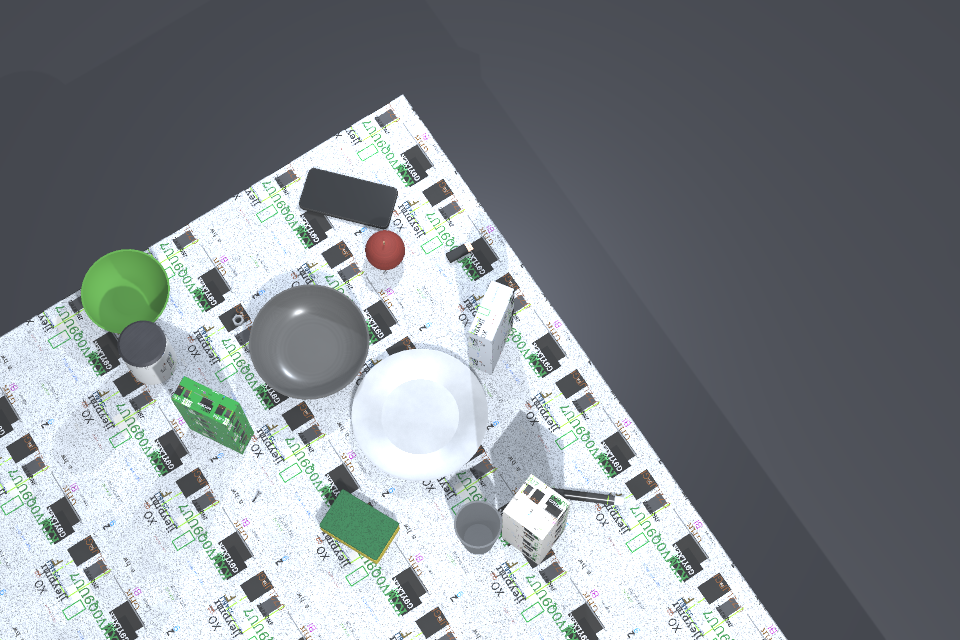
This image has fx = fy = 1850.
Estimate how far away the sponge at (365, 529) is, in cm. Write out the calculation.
Real size ≈ 10.5 cm
Edges: (330, 508), (389, 544)
Size in the image = sqrt((389 - 330)^2 + (544 - 508)^2) = 69 px
Distance from the camera = focal length * real size / size in the image = 1850 * 10.5 / 69 = 281.5 cm
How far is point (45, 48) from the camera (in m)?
3.732
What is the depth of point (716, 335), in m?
3.546
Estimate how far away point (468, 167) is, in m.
3.651
